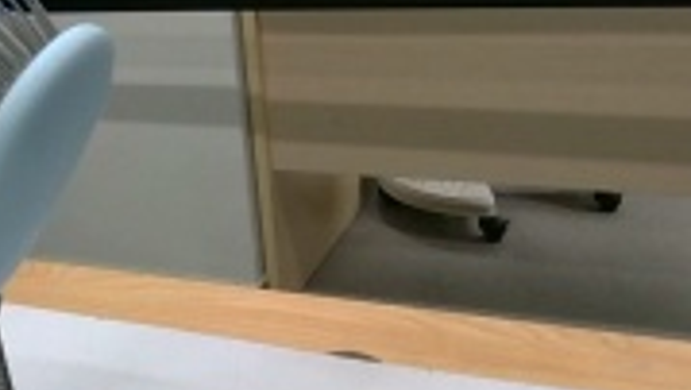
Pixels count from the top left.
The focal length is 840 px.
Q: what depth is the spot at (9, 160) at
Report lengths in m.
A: 0.24 m
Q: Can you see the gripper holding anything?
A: No, I can't see it holding anything in this view.
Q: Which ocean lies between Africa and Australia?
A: The Indian Ocean lies between Africa and Australia.
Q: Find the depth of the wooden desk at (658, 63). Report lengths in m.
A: 1.34 m
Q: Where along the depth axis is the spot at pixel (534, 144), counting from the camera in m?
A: 1.46 m
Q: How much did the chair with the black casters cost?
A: I can't tell the chair's price from the photo.
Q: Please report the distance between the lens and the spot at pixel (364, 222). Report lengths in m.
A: 2.17 m
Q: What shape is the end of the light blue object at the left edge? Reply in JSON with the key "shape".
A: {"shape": "rounded"}
